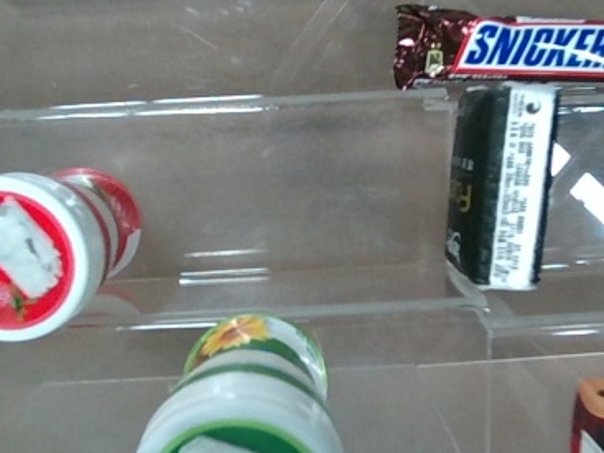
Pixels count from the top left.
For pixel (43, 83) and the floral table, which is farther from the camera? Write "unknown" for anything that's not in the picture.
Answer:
unknown
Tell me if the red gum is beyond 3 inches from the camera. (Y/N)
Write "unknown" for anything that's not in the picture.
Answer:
Y
